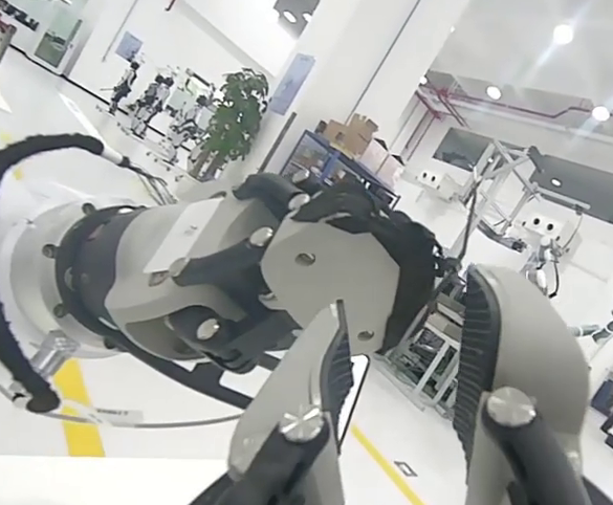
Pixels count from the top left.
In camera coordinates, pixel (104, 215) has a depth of 23.5 centimeters.
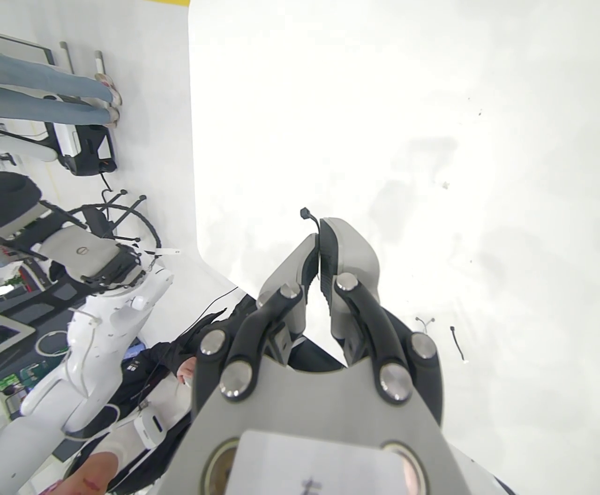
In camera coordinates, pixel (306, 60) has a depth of 30.4 centimeters.
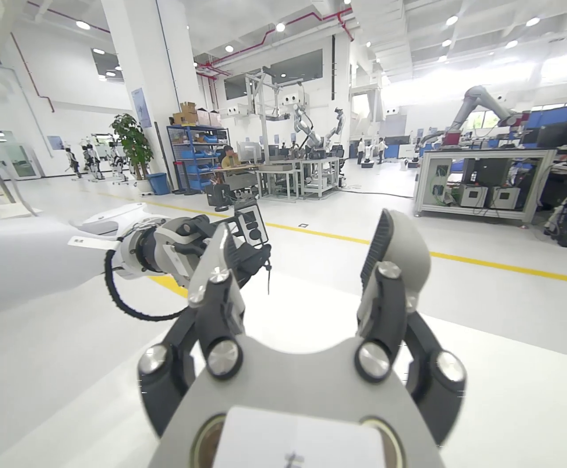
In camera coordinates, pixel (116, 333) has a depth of 125.9 centimeters.
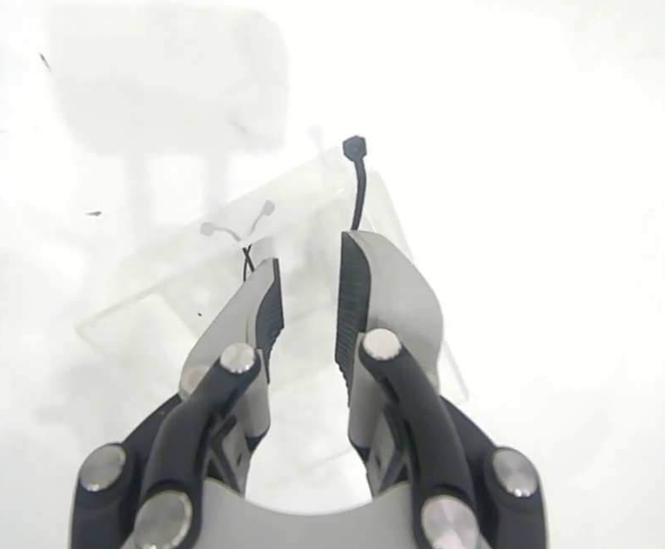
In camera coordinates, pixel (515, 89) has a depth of 13.6 centimeters.
